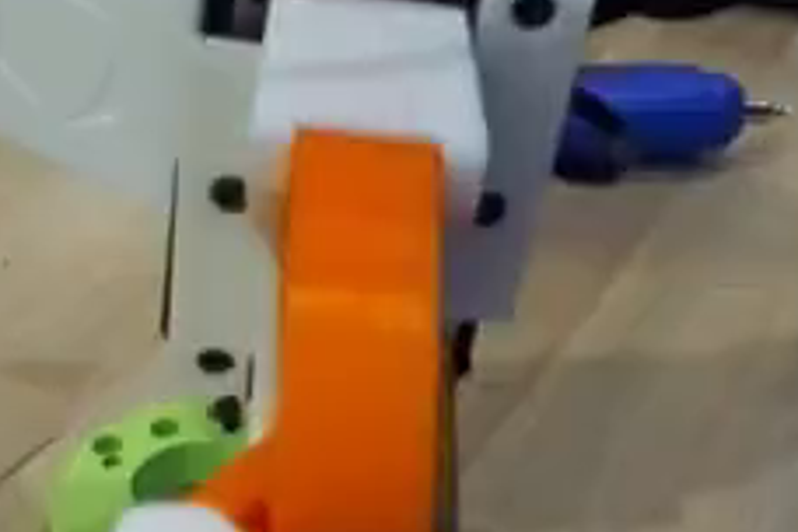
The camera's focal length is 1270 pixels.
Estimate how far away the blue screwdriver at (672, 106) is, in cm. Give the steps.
Real size ≈ 4.7 cm
Endpoints: (672, 64), (672, 166)
Size in the image = 166 - 64 = 102 px
Depth = focal length * real size / size in the image = 1270 * 4.7 / 102 = 58.5 cm
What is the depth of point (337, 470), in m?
0.153
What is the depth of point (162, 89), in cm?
25.5
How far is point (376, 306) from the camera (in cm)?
15.4
